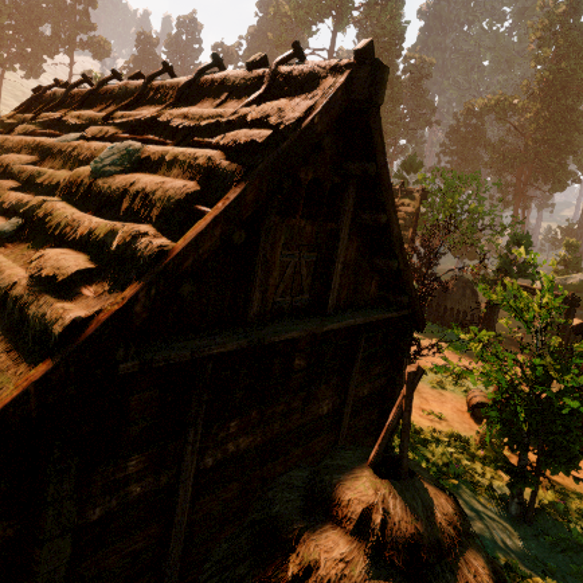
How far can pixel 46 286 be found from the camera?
181 inches

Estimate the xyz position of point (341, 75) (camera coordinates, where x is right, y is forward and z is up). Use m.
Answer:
(0.72, 6.00, 3.16)

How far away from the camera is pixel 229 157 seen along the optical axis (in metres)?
5.43

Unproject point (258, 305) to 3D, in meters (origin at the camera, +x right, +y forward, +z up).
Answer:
(-0.51, 6.36, -0.17)

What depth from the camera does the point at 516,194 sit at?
5620cm

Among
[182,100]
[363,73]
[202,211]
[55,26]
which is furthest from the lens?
[55,26]

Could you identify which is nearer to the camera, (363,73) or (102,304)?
(102,304)

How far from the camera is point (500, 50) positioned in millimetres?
77574

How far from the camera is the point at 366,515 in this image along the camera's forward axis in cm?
349

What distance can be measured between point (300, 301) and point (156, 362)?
10.6 feet

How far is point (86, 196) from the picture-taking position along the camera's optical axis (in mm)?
6250

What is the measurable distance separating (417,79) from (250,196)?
6641 cm

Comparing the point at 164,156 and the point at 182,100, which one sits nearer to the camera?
the point at 164,156

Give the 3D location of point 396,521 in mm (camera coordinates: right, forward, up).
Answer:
(733, 3363, -1614)

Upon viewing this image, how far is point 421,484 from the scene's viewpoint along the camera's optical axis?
3731 millimetres

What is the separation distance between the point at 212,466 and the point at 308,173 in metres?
4.47

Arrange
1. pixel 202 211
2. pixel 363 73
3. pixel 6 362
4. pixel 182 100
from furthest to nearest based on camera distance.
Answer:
pixel 182 100 > pixel 363 73 > pixel 202 211 > pixel 6 362

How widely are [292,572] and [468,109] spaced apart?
6771cm

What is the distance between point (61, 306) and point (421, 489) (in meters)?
3.58

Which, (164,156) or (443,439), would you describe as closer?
(164,156)

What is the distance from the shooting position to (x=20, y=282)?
470 cm

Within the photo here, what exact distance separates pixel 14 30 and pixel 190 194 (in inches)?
2634

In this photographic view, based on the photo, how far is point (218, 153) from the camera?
5371 mm
